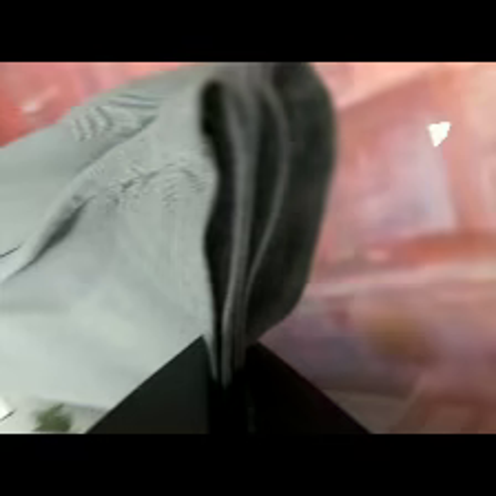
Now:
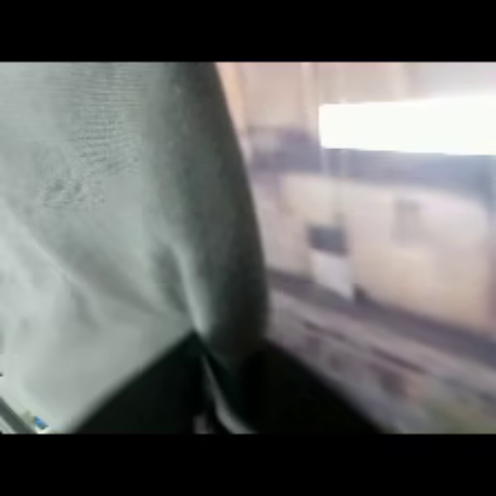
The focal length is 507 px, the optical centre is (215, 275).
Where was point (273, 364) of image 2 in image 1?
on the gripper
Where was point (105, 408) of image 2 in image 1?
on the gripper
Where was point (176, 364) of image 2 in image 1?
on the gripper
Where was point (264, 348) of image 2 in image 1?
on the gripper
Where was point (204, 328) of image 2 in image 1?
moved
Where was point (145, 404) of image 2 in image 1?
on the gripper
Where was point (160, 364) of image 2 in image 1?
on the gripper
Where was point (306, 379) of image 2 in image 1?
on the gripper
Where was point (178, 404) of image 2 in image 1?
on the gripper
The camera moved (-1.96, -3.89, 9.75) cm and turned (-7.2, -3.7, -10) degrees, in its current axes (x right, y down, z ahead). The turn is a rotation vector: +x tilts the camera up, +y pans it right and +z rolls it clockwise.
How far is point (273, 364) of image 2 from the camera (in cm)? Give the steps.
In image 1: it moves with the camera, so can't triangulate
Depth by eye ≈ 13.3 cm
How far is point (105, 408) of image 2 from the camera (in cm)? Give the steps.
In image 1: it moves with the camera, so can't triangulate
Depth by eye ≈ 10.8 cm
